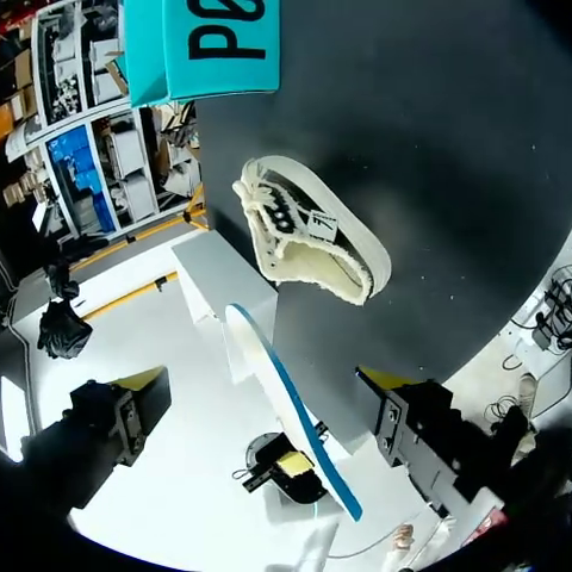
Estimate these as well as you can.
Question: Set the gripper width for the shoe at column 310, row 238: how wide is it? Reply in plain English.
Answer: Side to side, the width of the shoe at column 310, row 238 is about 136 millimeters.

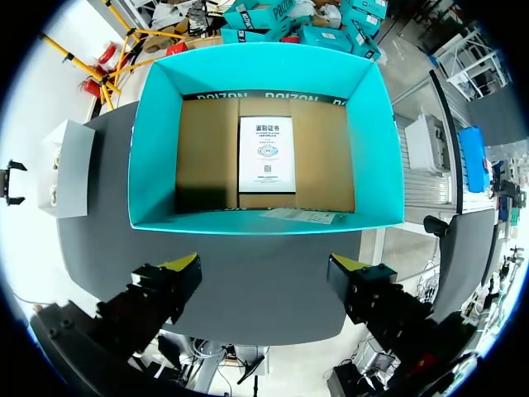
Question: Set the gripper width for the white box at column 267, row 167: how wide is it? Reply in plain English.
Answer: Side to side, the width of the white box at column 267, row 167 is about 112 millimeters.

